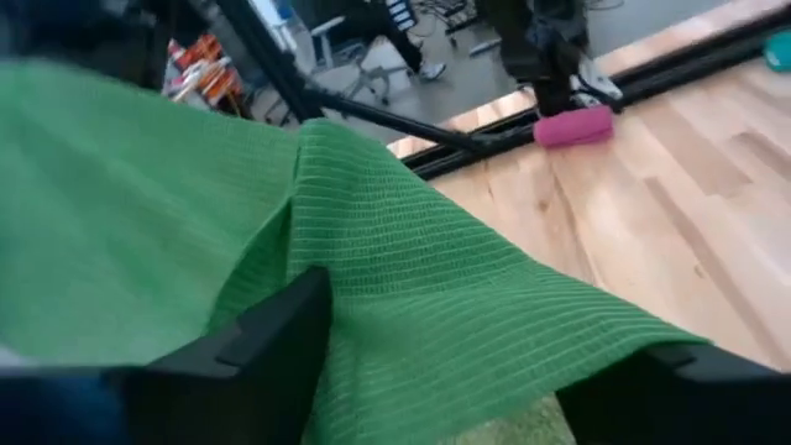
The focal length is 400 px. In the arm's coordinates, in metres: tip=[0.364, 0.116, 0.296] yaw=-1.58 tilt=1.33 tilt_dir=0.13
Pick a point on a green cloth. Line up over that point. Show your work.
Green cloth: pixel (408, 272)
Going straight down, the gripper lands at: (432, 288)
Offset right in the picture ≈ -0.001 m
Offset up in the picture ≈ -0.004 m
Picture right, in the arm's axes = (cos(yaw), sin(yaw)) = (cos(-1.58), sin(-1.58)) = (-0.009, -1.000)
Picture up, in the arm's axes = (-sin(yaw), cos(yaw)) = (1.000, -0.009)
Move = offset right × picture right + offset up × picture up = -0.001 × (-0.009, -1.000) + (-0.004) × (1.000, -0.009) = (-0.004, 0.001) m
Target = tip + move = (0.364, 0.116) + (-0.004, 0.001) = (0.360, 0.117) m
Distance to move = √((-0.004)² + 0.001²) = 0.004 m
Lined up before the move (within 0.02 m)? 0.004 < 0.02, so yes
